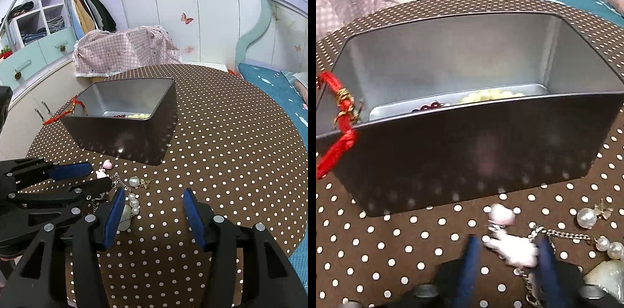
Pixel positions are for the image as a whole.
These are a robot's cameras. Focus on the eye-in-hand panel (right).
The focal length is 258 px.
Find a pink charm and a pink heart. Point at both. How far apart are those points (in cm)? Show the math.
Pink charm: at (513, 249), depth ≈ 12.3 cm
Pink heart: at (502, 213), depth ≈ 13.2 cm
Gap across the image ≈ 1.7 cm
Depth gap = 13.2 - 12.3 = 0.9 cm
Total distance = √(gap across the image² + depth gap²) = √(1.7² + 0.9²) = 1.9 cm
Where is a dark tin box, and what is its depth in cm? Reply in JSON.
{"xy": [466, 143], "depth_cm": 10.5}
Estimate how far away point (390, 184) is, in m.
0.113
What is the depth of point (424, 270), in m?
0.120
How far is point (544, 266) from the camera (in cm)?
9.9
